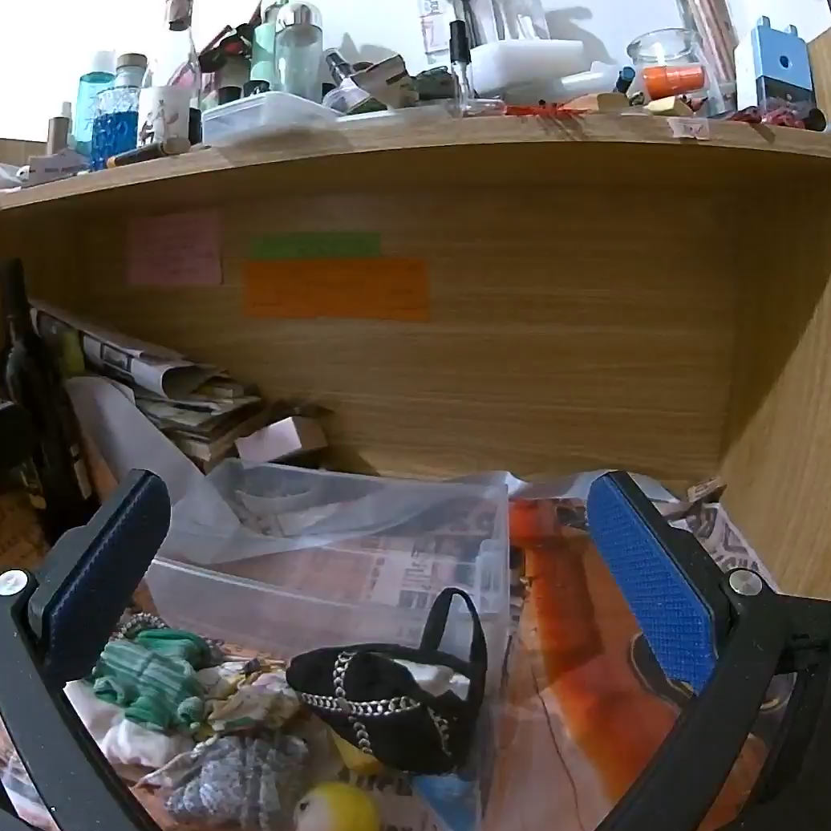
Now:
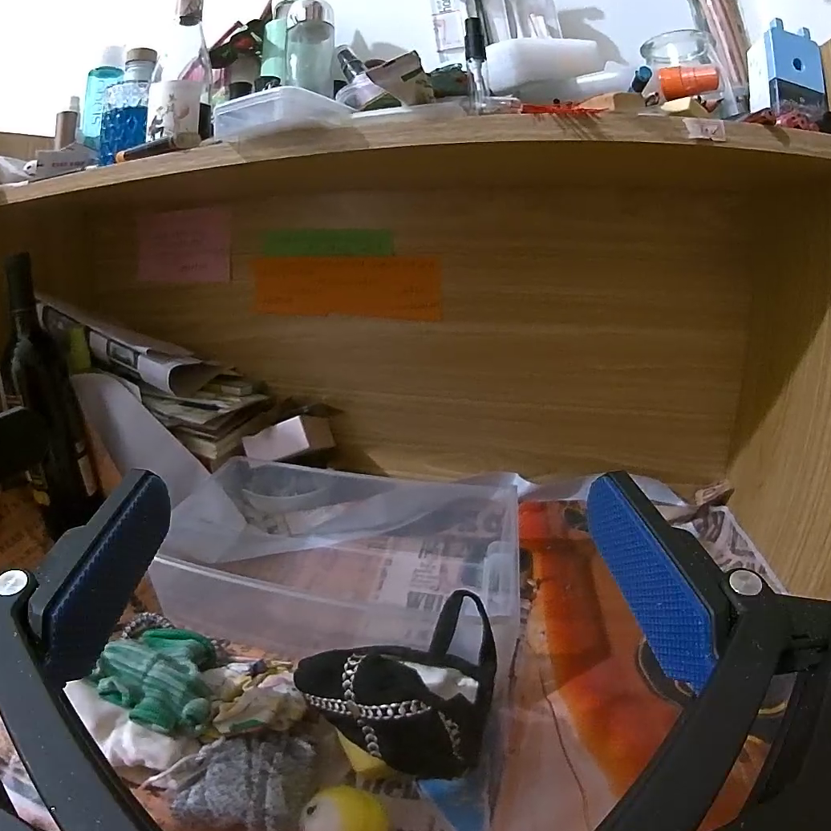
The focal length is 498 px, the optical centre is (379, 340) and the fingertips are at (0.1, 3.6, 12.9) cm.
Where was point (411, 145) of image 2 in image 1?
[396, 148]
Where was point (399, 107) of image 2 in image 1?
[384, 110]
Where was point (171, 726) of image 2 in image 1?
[165, 724]
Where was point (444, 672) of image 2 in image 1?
[435, 669]
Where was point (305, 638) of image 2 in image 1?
[297, 637]
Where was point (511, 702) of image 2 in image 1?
[502, 699]
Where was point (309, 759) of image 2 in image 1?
[301, 756]
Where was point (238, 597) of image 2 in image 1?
[232, 597]
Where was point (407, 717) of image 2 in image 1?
[397, 713]
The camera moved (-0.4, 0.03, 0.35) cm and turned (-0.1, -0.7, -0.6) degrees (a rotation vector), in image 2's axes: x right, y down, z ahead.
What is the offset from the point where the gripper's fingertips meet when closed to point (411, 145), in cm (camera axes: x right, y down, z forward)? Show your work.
Match in image 1: (396, 148)
Lens distortion: small
Without the rotation = (396, 148) rotated by (0.1, 0.7, 0.6) degrees = (404, 147)
Parallax in x = 404 - 411 = -7 px, too small to triangulate
Depth by eye ≈ 24.4 cm
Right of the camera ≈ 1.7 cm
Down from the camera ≈ -10.1 cm
Offset = (right, down, depth) - fingertips = (1.7, -10.1, 24.4) - (0.1, 3.6, 12.9) = (1.6, -13.7, 11.5) cm
Would closing now pinch that exact spot? no
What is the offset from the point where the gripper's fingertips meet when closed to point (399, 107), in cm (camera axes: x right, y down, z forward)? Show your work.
Match in image 1: (384, 110)
Lens distortion: too large to triangulate
Depth by eye ≈ 25.3 cm
Right of the camera ≈ 1.1 cm
Down from the camera ≈ -12.9 cm
Offset = (right, down, depth) - fingertips = (1.1, -12.9, 25.3) - (0.1, 3.6, 12.9) = (1.0, -16.5, 12.4) cm
Would closing now pinch that exact spot? no
